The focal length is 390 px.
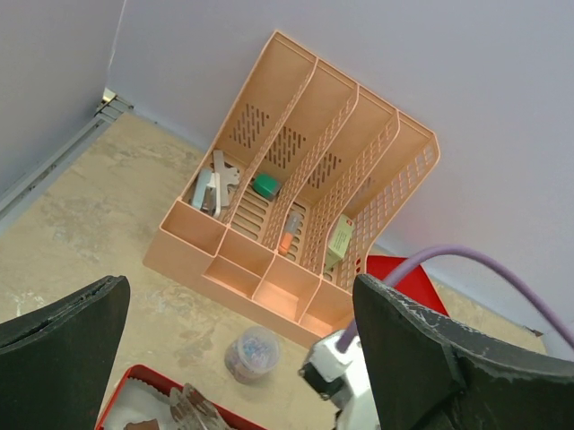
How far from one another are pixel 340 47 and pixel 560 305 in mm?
795

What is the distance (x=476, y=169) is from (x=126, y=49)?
26.83 inches

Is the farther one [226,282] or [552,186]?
[552,186]

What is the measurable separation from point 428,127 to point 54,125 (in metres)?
0.622

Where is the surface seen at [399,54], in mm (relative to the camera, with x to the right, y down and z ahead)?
(176, -253, 621)

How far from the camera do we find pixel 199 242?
0.573 meters

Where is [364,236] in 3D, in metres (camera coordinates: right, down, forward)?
(0.140, 0.039, 0.717)

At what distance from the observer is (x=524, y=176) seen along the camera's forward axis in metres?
0.731

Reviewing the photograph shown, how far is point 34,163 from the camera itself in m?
0.578

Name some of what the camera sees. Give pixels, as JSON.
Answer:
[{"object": "peach desk organizer", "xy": [295, 206]}, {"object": "small clear jar", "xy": [254, 352]}]

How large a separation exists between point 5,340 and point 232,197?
644mm

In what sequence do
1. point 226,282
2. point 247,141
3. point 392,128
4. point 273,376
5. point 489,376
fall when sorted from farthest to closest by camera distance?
point 247,141 → point 392,128 → point 226,282 → point 273,376 → point 489,376

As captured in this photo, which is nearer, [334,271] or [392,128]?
[392,128]

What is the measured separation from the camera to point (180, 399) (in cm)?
40.9

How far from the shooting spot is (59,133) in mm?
626

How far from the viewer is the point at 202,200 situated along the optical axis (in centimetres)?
63.9

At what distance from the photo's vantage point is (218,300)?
0.563m

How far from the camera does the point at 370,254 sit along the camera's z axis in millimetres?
856
